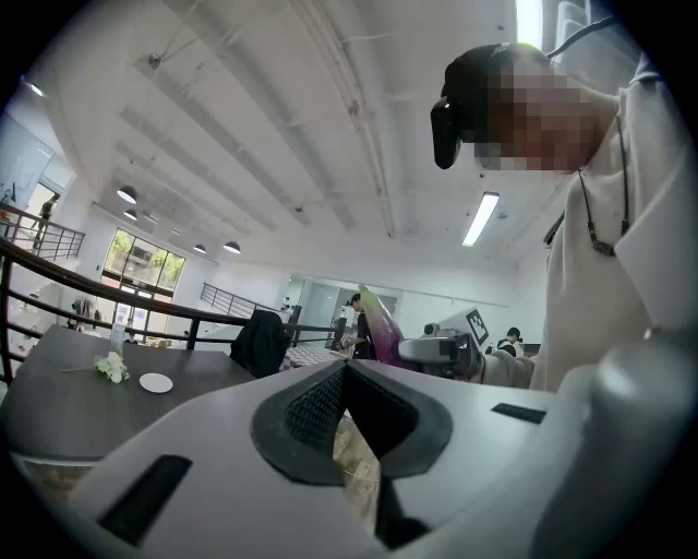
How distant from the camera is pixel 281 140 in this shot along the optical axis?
6.525 feet

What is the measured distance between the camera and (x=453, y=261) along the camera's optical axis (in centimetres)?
318.2

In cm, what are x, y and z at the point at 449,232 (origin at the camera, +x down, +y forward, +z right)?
(-99.4, 306.2, 218.4)

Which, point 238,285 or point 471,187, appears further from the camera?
point 238,285

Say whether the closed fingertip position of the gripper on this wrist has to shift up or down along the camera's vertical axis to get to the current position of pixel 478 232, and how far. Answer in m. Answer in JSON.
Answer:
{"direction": "up", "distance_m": 0.749}

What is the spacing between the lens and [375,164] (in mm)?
2034

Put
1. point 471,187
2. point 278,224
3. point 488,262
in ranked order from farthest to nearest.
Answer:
point 278,224 > point 488,262 > point 471,187

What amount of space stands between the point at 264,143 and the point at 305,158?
0.91 metres

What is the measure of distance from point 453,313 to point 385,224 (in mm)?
2322

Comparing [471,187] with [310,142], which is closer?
[471,187]

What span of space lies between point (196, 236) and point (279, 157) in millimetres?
5401

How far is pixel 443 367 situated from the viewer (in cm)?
20.8

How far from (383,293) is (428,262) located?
4.130ft

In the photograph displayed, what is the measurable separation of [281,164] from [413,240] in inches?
129.81

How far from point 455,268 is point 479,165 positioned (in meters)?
2.09

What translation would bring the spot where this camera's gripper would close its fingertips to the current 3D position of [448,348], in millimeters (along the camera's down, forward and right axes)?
(37, 75, 126)

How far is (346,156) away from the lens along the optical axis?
7.629 ft

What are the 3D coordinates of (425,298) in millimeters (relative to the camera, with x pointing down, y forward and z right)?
(407, 3244, 1676)

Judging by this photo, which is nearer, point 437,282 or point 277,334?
point 277,334

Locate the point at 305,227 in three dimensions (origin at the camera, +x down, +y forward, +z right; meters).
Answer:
(-1.587, 4.863, -1.226)

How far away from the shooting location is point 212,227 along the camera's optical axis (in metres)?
5.24

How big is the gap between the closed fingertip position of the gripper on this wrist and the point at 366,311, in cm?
12.4

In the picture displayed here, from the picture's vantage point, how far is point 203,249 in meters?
5.11

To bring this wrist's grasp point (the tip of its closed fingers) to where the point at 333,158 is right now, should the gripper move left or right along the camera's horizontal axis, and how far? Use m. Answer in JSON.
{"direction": "left", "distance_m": 0.222}

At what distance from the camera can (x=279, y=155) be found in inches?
100.55

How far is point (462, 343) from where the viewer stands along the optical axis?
0.661 feet

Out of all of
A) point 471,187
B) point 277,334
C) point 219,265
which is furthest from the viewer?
point 219,265
